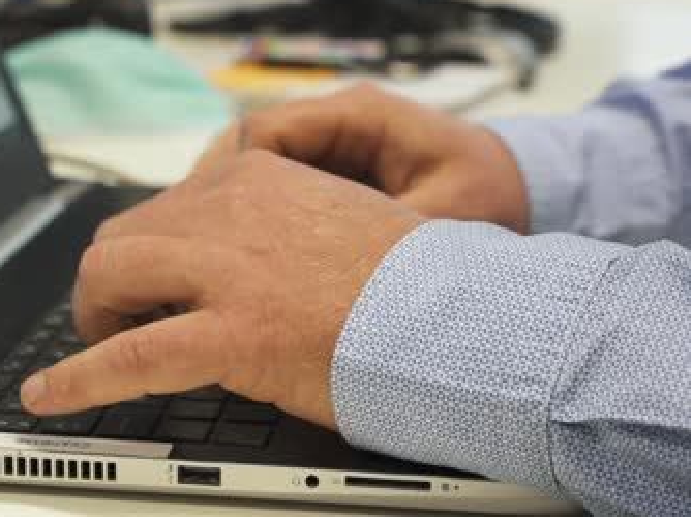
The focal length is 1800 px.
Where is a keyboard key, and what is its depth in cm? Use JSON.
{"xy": [127, 422], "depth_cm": 58.6}
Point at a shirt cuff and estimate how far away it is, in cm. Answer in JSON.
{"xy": [464, 348], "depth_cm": 55.3}
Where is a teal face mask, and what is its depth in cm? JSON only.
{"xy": [112, 87], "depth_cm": 104.2}
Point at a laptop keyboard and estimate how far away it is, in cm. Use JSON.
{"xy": [108, 420], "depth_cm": 58.8}
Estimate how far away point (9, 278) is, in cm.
72.9
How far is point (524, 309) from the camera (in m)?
0.56
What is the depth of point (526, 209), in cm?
74.8
